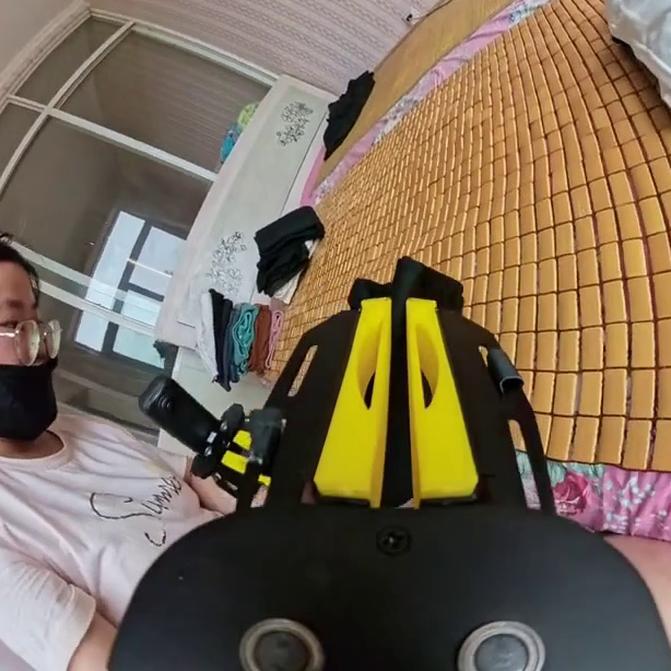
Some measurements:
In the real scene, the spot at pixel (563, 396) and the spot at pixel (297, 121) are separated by 1919 mm, point to point.
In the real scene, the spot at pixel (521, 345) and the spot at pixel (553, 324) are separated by 39 mm, point to point.
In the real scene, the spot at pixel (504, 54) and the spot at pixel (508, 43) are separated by 36 mm, point to point.
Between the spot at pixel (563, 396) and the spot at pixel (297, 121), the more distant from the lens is the spot at pixel (297, 121).
